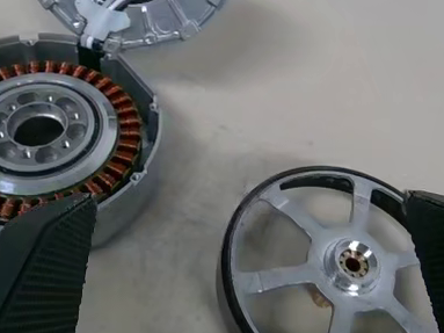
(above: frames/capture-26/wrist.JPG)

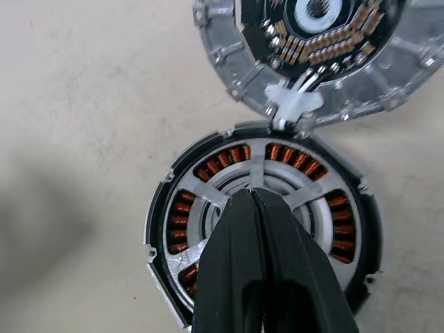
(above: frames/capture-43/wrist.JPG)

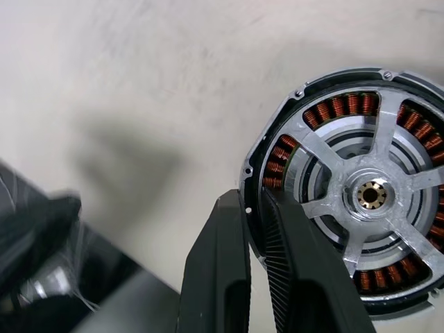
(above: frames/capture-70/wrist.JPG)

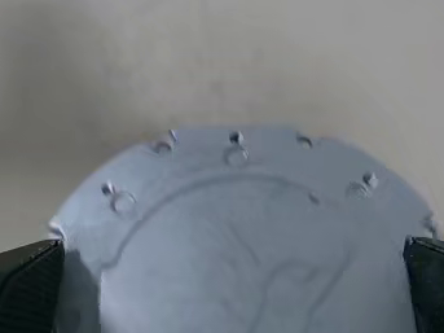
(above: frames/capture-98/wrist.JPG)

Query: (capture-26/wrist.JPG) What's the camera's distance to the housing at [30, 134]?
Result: approximately 17.1 cm
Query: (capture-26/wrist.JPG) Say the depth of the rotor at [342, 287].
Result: approximately 14.8 cm
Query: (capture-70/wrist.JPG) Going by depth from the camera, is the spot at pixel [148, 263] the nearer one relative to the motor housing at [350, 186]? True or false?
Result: false
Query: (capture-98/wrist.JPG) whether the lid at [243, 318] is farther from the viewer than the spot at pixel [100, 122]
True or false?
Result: false
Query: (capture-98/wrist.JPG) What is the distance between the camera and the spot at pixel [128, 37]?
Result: approximately 19.6 cm
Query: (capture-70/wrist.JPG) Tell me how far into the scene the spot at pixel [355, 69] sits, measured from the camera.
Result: approximately 9.2 cm
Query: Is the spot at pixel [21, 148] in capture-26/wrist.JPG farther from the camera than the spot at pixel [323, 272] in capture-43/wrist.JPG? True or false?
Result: true
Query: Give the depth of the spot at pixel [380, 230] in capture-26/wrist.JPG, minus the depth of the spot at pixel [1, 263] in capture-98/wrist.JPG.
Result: 11.1 cm
